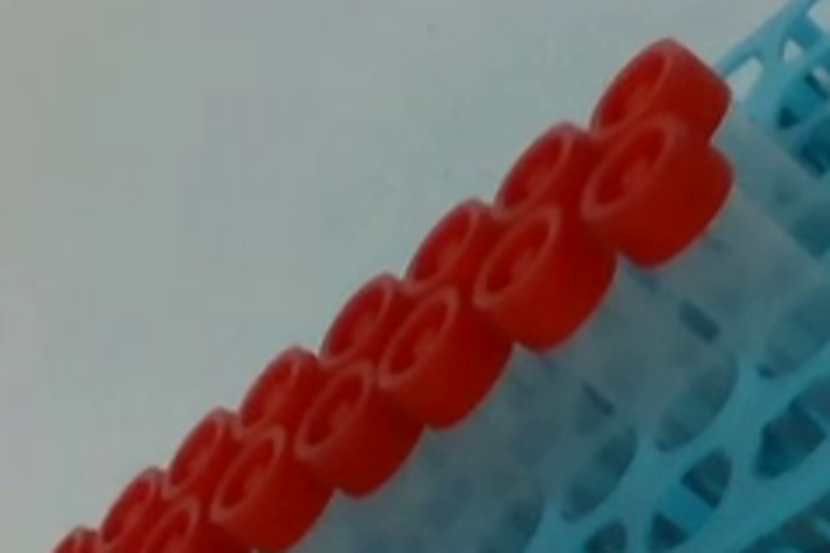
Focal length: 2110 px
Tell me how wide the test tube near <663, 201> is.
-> 2.3 cm
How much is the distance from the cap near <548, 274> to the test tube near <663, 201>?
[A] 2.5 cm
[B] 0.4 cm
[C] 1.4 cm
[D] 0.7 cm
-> A
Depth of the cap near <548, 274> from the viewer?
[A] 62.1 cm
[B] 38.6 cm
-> B
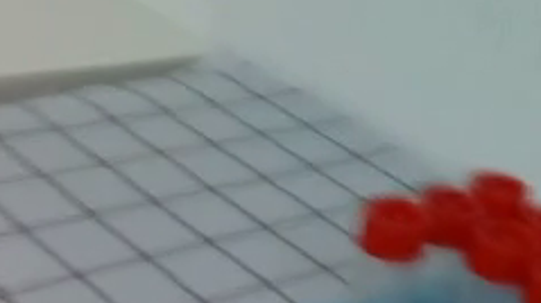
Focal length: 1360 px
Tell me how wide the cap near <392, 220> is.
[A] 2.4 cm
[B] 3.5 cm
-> A
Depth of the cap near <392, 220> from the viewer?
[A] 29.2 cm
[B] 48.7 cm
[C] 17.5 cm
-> B
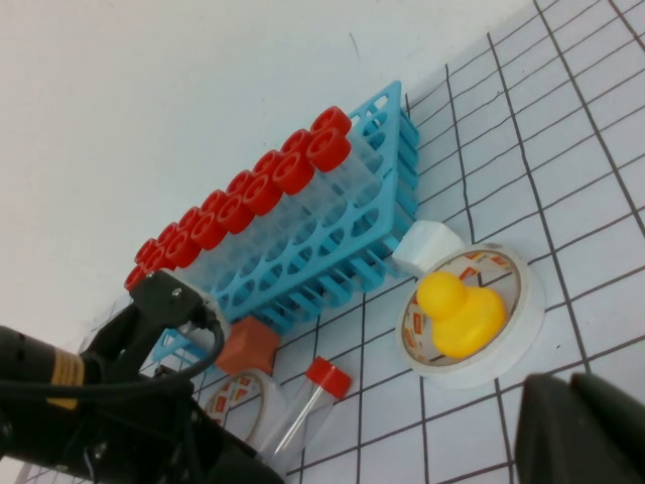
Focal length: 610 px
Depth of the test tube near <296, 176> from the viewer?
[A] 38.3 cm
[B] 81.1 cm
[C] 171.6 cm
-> A
